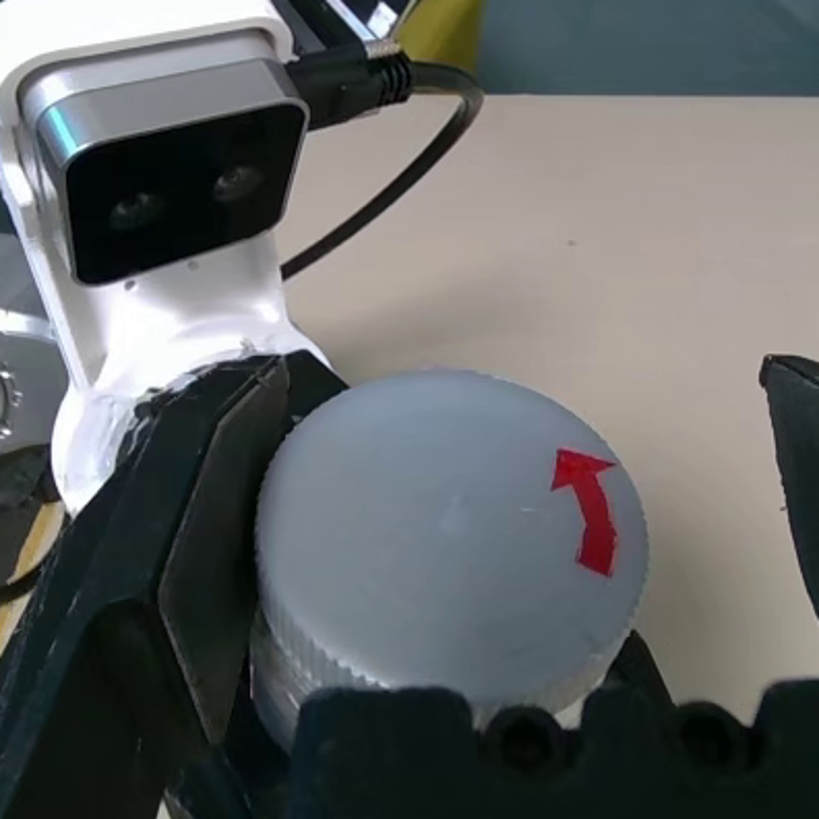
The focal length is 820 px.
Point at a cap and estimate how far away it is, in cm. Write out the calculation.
Pixel: (451, 536)
Edge pixels: (257, 568), (646, 530)
Size in pixels = √((646 − 257)² + (568 − 530)²) = 391 px
Real size ≈ 5.0 cm
Distance = focal length × real size ÷ size in pixels = 820 × 5.0 ÷ 391 = 10.5 cm
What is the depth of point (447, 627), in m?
0.10
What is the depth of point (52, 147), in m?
0.13
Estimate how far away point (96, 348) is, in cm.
17.2
